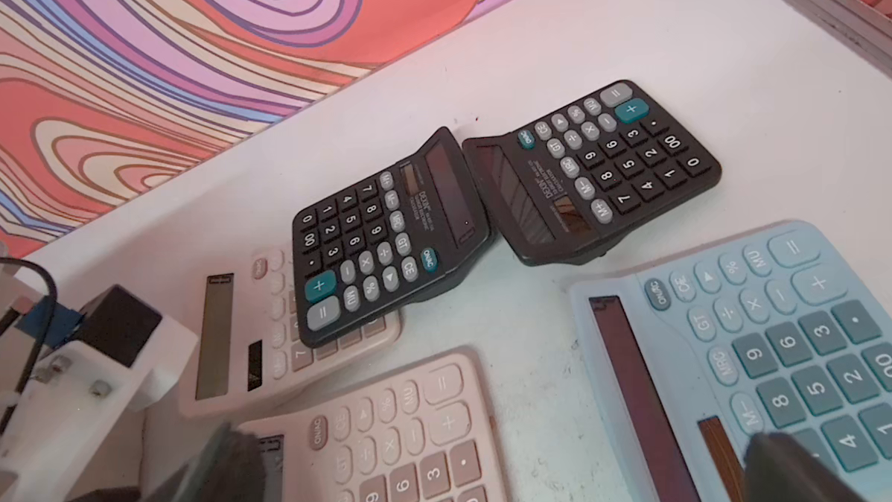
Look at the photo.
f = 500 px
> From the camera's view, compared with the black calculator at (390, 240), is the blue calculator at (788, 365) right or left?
right
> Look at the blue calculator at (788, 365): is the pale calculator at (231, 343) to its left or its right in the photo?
left
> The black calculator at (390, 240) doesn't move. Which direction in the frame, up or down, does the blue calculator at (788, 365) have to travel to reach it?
up
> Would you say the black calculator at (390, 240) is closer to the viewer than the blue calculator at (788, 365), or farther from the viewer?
farther
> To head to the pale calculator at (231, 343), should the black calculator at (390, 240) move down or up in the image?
down
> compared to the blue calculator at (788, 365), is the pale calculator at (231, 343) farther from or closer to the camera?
farther
